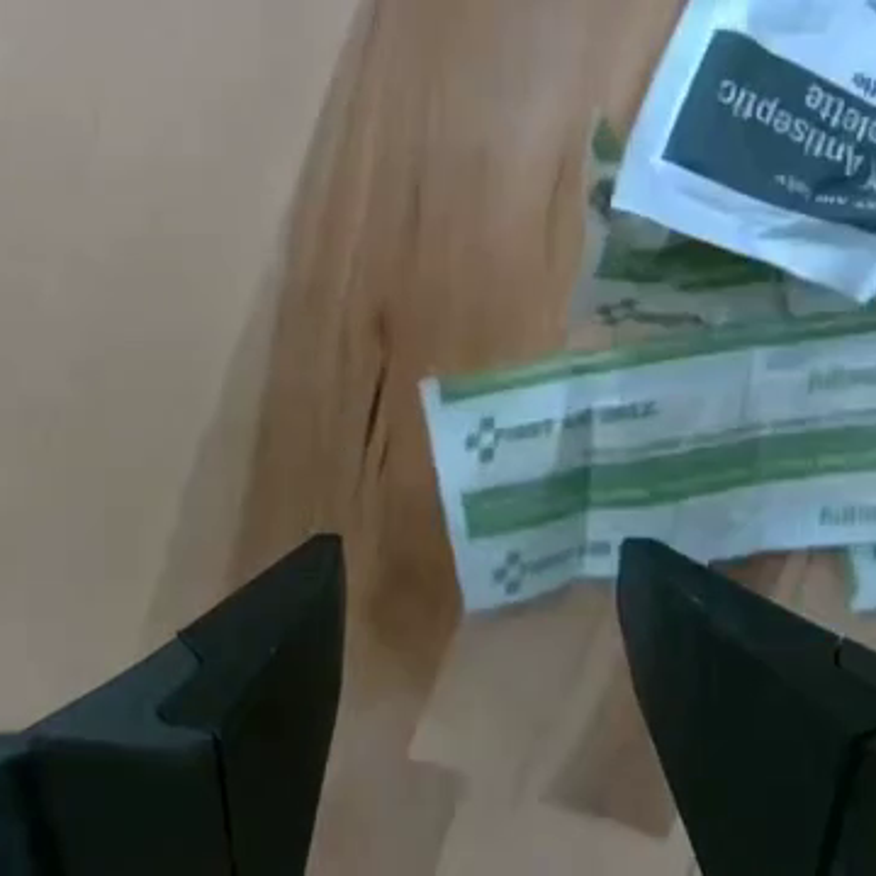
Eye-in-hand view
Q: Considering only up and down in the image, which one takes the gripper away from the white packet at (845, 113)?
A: down
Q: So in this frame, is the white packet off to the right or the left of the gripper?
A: right
